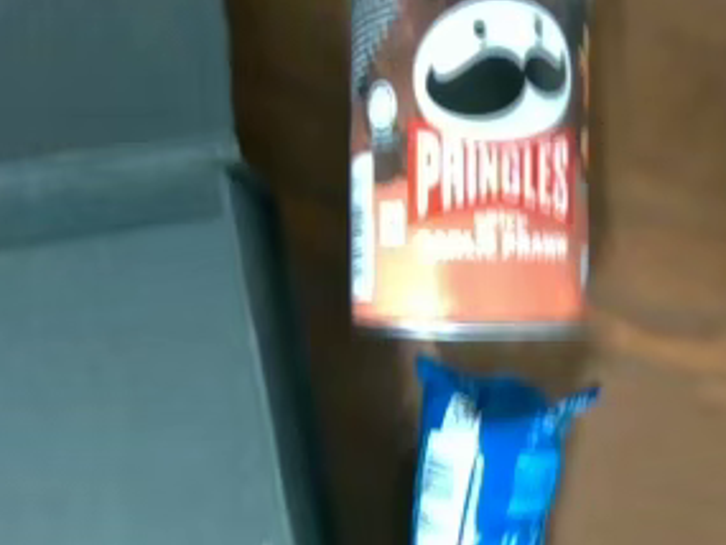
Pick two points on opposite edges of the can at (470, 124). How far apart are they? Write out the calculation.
Actual size ≈ 6.0 cm
Opposite edges: (352, 124), (584, 124)
Size in pixels = 584 - 352 = 232 px
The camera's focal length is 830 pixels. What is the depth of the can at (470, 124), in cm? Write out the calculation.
Depth = focal length * actual size / size in pixels = 830 * 6.0 / 232 = 21.5 cm
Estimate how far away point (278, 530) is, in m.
0.271
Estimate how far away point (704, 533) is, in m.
0.288
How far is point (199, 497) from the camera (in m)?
0.267
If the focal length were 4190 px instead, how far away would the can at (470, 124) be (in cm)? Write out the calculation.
Depth = focal length * actual size / size in pixels = 4190 * 6.0 / 232 = 108.4 cm
